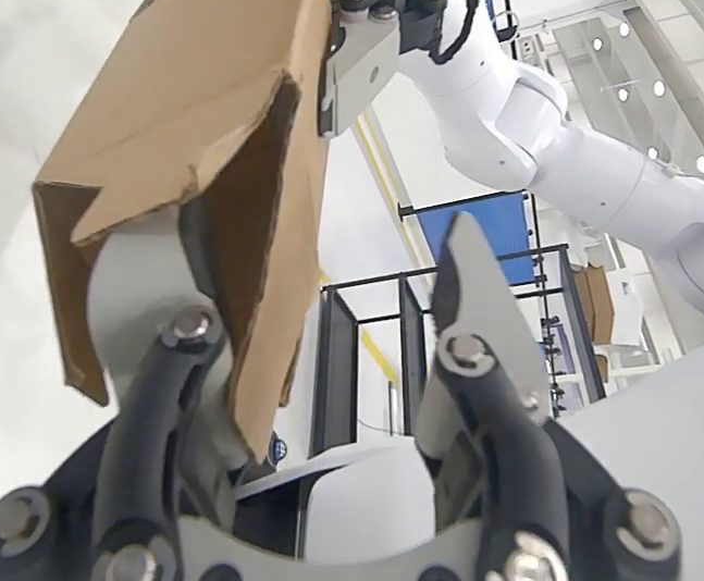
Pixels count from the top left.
At what distance from the camera does the surface at column 388, row 390 appear?
[A] 3.19 m
[B] 6.15 m
Answer:
[A] 3.19 m
Could you estimate how far the surface at column 457, row 190 is from the camera?
[A] 3.91 m
[B] 6.60 m
Answer:
[A] 3.91 m
When you look at this photo, can you tell me which of the two, the surface at column 35, row 131 or the surface at column 336, row 353, is positioned farther away from the camera that took it?
[A] the surface at column 336, row 353
[B] the surface at column 35, row 131
Answer:
[A] the surface at column 336, row 353
depth from camera for the surface at column 414, row 345
[A] 1.33 m
[B] 2.23 m
[C] 6.19 m
[D] 3.71 m
Answer:
[B] 2.23 m
I want to know how far the surface at column 20, row 34 is from the camera.
[A] 0.15 m
[B] 0.58 m
[C] 0.29 m
Answer:
[C] 0.29 m
